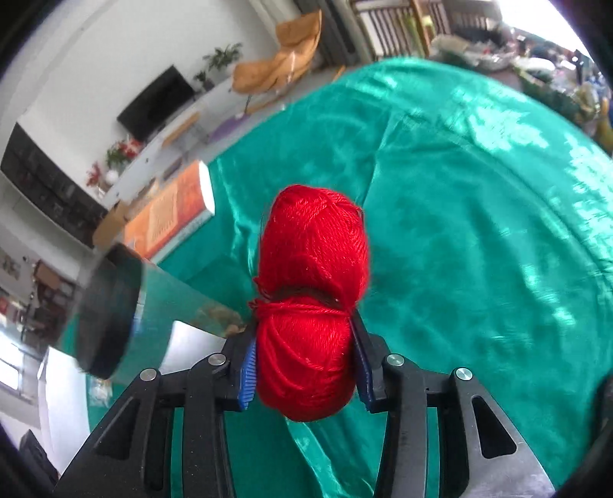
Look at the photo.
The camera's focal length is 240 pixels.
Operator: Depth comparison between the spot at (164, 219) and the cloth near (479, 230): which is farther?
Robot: the spot at (164, 219)
